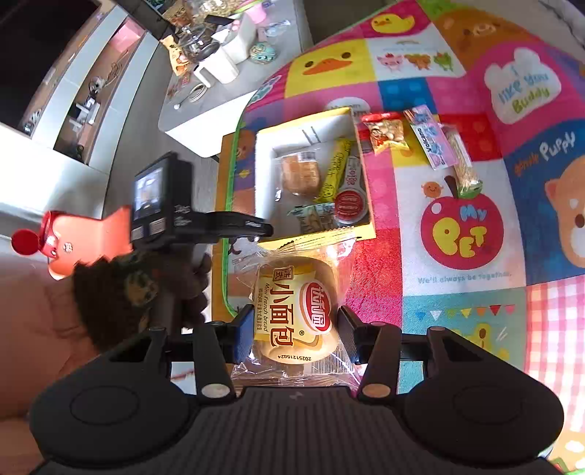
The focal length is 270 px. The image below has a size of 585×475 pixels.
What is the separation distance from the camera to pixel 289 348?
0.123 m

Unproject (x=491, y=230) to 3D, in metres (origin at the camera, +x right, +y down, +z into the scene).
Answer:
(0.274, -0.022, 0.311)

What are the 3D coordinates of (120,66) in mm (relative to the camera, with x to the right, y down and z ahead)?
(-1607, -1645, 1699)

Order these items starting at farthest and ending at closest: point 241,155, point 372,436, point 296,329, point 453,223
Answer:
point 241,155 > point 453,223 > point 296,329 > point 372,436

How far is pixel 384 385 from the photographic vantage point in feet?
0.192

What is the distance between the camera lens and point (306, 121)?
383 millimetres

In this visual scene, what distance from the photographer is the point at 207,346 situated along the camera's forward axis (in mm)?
78

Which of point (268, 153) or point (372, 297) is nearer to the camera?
point (372, 297)

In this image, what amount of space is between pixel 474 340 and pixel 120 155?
2207 millimetres

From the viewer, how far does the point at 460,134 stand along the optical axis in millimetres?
352

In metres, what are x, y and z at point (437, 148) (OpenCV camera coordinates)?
(0.207, -0.143, 0.345)

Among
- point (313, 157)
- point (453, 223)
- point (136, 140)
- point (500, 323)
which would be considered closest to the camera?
point (500, 323)

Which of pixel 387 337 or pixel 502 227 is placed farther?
pixel 502 227

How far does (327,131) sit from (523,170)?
30.9 centimetres

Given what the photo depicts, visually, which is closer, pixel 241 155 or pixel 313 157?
pixel 313 157

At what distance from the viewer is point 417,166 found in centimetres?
37.3

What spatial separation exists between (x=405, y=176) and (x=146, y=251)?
357mm

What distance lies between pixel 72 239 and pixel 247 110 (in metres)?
0.976

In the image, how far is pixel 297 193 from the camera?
404 mm

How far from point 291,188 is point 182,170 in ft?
0.666

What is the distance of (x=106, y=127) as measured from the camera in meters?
1.572

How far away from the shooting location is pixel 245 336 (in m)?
0.108

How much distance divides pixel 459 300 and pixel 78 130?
252.5 centimetres
